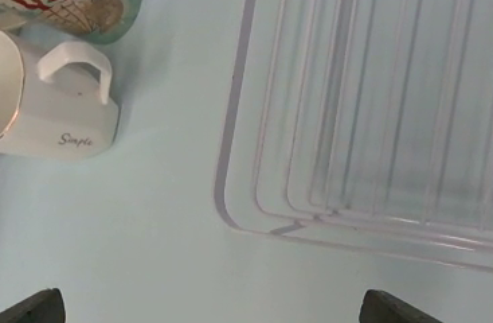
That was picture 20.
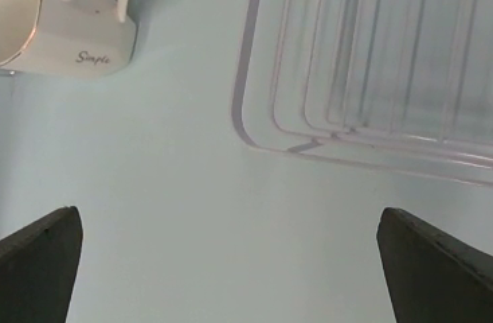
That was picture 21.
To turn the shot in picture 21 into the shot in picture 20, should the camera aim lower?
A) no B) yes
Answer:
A
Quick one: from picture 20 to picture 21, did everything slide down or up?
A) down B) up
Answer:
B
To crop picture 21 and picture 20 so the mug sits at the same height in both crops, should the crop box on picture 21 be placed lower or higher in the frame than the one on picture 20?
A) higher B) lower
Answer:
A
